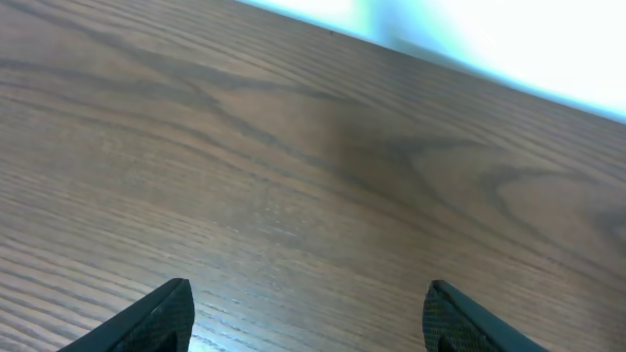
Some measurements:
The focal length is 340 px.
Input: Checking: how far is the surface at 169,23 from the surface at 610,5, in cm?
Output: 38.7 centimetres
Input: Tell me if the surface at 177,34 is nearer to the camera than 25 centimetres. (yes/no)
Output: no
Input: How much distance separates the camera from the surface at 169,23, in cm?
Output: 32.5 centimetres
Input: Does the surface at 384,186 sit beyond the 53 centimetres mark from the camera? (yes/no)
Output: no
